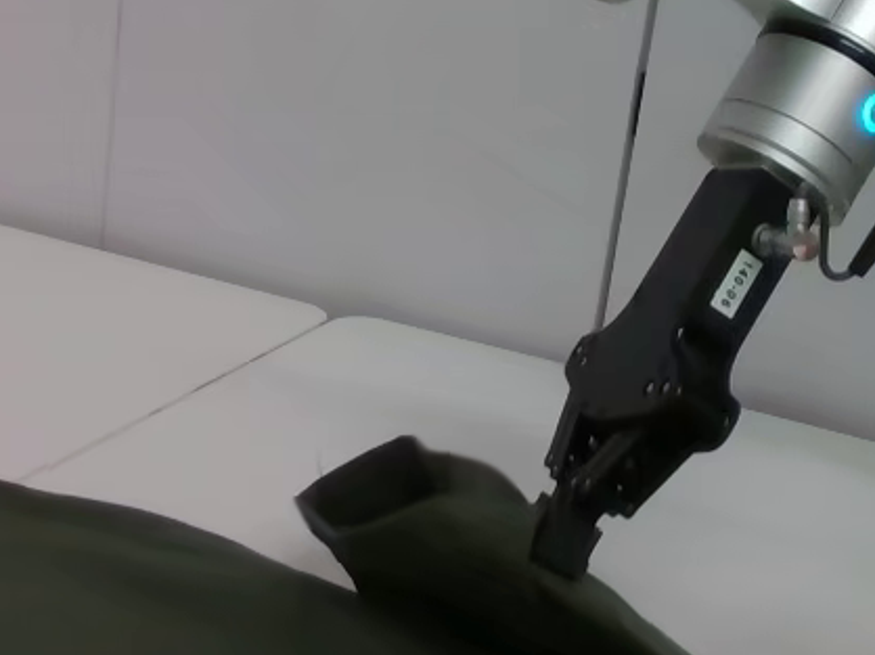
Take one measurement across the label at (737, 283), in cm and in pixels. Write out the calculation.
Physical span ≈ 2.4 cm
Edges: (720, 313), (753, 255)
Apparent span = √((753 - 720)² + (313 - 255)²) = 67 px
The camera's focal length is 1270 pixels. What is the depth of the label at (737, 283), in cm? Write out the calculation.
Distance from the camera = focal length × physical span / apparent span = 1270 × 2.4 / 67 = 45.5 cm
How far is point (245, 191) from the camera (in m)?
0.90
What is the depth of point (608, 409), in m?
0.45
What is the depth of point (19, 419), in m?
0.65
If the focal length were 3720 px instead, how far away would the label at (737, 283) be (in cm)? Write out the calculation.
Distance from the camera = focal length × physical span / apparent span = 3720 × 2.4 / 67 = 133.3 cm
